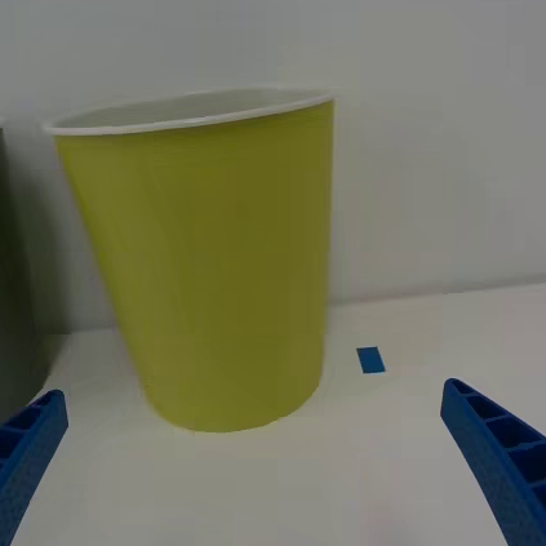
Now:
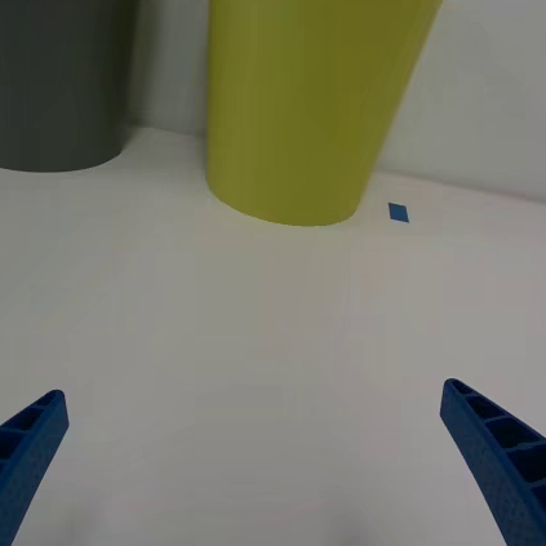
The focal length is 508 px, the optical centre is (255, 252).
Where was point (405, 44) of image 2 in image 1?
[310, 205]
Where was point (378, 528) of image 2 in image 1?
out of view
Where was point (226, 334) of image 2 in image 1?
out of view
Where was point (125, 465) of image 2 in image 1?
out of view
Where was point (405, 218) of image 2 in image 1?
[380, 366]
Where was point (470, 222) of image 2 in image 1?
[451, 342]
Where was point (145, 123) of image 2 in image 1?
[69, 328]
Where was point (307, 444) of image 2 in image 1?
out of view
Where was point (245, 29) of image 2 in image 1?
[125, 243]
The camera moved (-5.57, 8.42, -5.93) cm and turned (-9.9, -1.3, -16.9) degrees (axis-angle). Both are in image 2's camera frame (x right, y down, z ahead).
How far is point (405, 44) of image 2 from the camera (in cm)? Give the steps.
In image 1: (310, 205)
Lens distortion: small
Corrected for the turn = (310, 205) rotated by (9.9, 1.3, 16.9) degrees = (348, 136)
Disparity in y = 136 - 44 = 92 px
Pixels from centre = 136 - 252 = -116 px
Depth = (focal length · move down - pixels from centre · move ahead) / disparity = (508 · 8.42 - (-116) · (-5.93)) / 92 = (4277.36 - 687.88) / 92 = 3589.48 / 92 = 39.0 cm
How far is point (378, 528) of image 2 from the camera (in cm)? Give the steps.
In image 1: out of view, so can't triangulate
Estimated depth ≈ 23.0 cm
